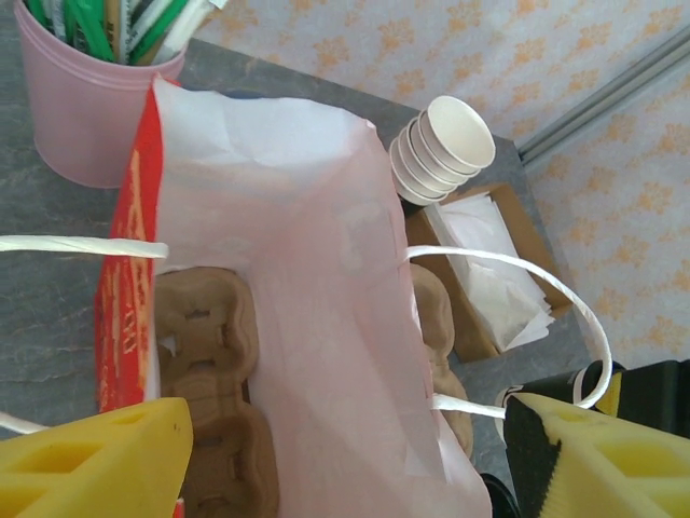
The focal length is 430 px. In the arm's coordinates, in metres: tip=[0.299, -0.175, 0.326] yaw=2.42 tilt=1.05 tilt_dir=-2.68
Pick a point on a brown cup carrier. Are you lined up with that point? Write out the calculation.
Brown cup carrier: pixel (205, 356)
Spot straight below the gripper: (136, 462)
Offset right in the picture ≈ 0.037 m
Offset up in the picture ≈ 0.085 m
Picture right, in the arm's axes = (cos(yaw), sin(yaw)) = (cos(2.42), sin(2.42)) = (-0.751, 0.661)
Picture up, in the arm's axes = (-sin(yaw), cos(yaw)) = (-0.661, -0.751)
Move = offset right × picture right + offset up × picture up = 0.037 × (-0.751, 0.661) + 0.085 × (-0.661, -0.751) = (-0.084, -0.039) m
New position = tip + move = (0.299, -0.175) + (-0.084, -0.039) = (0.215, -0.214) m
Length of the move = √((-0.084)² + (-0.039)²) = 0.093 m
Lined up (within 0.02 m)? 0.093 ≥ 0.02, so no
